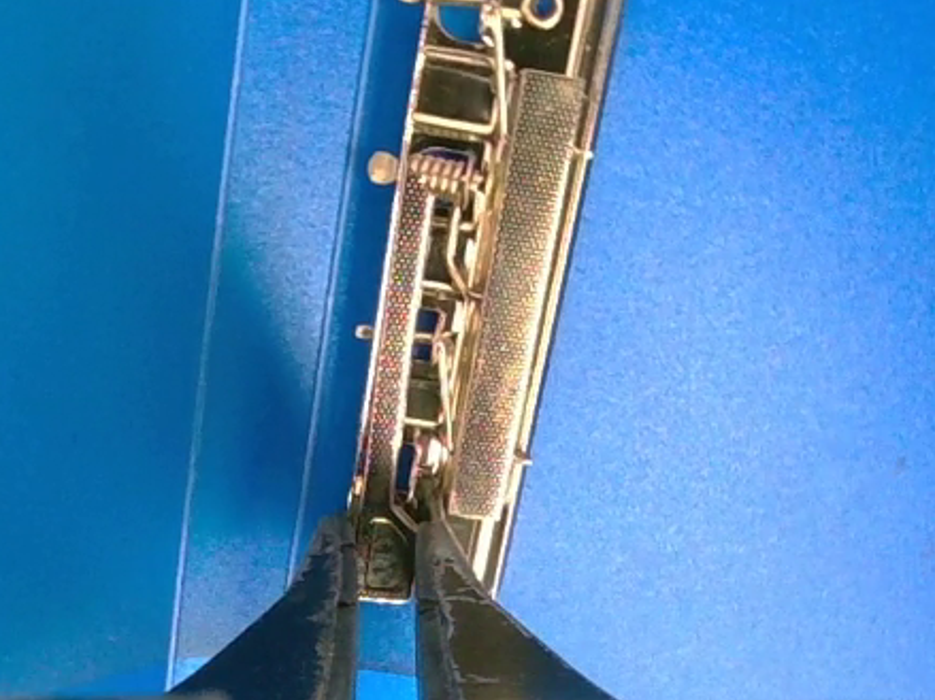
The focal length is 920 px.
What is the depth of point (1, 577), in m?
0.147
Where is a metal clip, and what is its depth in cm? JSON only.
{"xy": [518, 7], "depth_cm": 12.3}
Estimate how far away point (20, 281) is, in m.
0.135
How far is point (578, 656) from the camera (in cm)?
16.0
